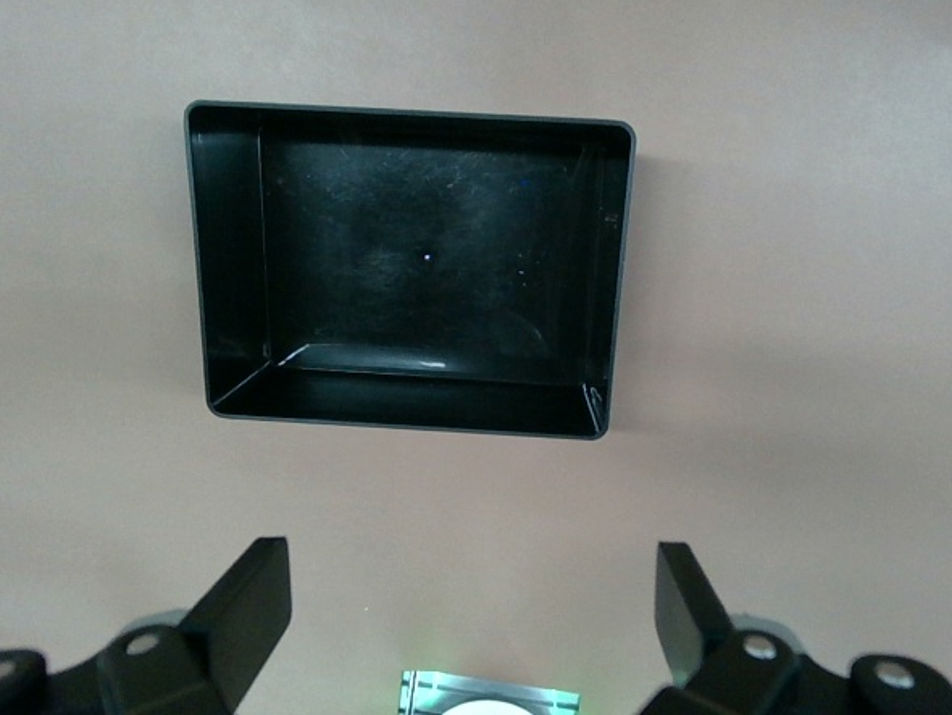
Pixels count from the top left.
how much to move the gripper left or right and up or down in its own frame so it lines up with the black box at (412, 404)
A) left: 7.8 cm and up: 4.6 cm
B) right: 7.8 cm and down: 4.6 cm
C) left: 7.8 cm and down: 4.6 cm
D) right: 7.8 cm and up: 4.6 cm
C
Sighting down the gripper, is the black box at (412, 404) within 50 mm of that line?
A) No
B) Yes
A
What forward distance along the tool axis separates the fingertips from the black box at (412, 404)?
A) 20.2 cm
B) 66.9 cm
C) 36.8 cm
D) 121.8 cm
C
